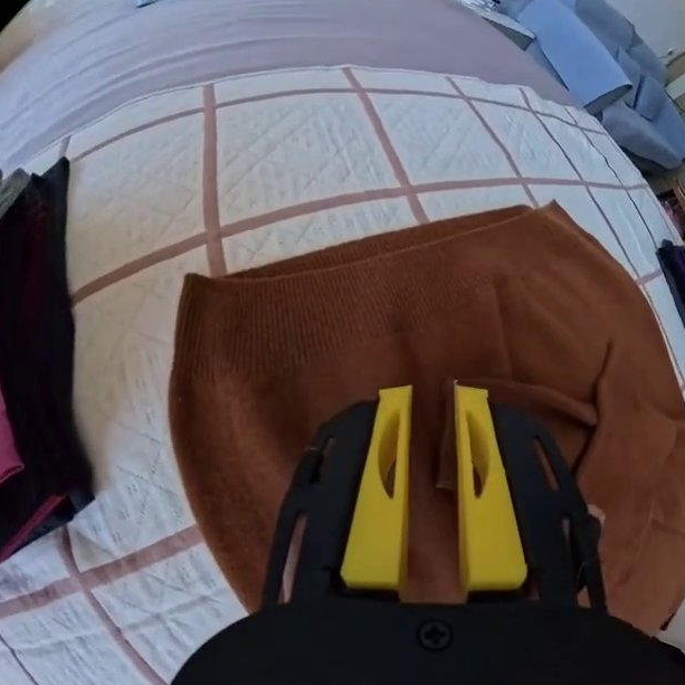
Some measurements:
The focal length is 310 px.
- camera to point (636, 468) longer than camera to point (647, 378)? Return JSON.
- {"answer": false}
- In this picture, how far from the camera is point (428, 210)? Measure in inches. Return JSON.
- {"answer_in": 11.4}
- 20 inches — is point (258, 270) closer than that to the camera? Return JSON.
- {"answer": true}
